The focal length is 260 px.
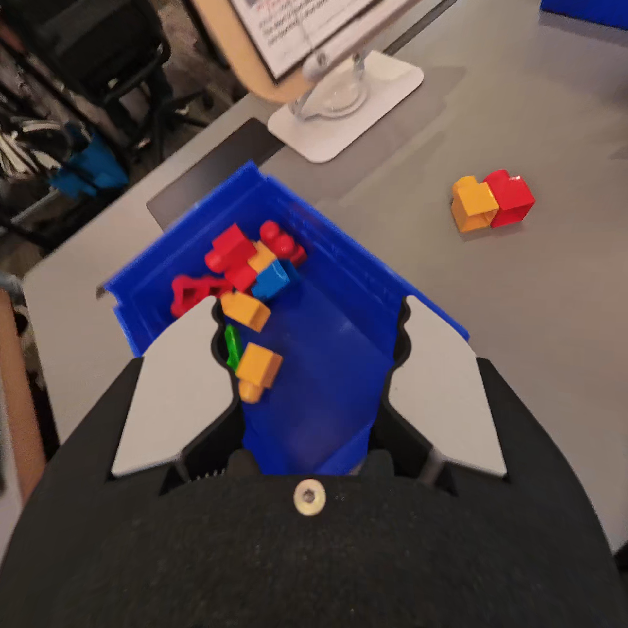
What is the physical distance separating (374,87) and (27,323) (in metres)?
0.727

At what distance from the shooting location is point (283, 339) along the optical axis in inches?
12.56

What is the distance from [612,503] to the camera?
0.206 m

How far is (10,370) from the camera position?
1.302 ft

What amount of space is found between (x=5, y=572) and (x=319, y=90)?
593 mm

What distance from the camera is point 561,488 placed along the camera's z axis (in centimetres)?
5.4

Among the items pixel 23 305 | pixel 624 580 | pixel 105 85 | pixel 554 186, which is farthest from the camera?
pixel 105 85

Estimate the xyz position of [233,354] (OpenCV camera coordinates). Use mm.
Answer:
(-93, 47, 304)

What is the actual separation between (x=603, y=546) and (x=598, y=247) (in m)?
0.345

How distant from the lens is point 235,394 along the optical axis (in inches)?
2.89

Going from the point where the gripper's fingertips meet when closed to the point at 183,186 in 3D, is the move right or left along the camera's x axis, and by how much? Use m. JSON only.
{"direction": "left", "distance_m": 0.231}

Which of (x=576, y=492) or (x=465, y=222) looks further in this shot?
(x=465, y=222)

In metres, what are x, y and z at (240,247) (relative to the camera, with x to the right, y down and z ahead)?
(-0.086, -0.078, 0.311)

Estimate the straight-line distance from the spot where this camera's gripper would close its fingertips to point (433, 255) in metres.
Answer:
0.227

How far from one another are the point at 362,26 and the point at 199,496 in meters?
0.398

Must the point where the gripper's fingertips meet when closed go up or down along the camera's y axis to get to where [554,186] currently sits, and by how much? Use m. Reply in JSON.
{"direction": "up", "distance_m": 0.136}

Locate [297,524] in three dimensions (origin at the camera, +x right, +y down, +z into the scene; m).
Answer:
(-0.003, 0.036, 0.045)

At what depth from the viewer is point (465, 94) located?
1.238 ft

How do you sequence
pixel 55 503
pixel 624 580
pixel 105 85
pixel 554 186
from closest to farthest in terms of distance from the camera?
pixel 55 503 → pixel 624 580 → pixel 554 186 → pixel 105 85

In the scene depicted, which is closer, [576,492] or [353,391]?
[576,492]

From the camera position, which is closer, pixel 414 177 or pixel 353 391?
pixel 353 391

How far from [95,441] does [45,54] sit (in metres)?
1.865

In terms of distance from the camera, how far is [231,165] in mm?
453

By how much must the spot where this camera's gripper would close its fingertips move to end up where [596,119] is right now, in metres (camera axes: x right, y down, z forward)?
(0.339, -0.223, 0.172)

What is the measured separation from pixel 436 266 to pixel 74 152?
2.091 metres

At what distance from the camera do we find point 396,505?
1.87 inches

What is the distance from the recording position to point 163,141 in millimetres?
1739
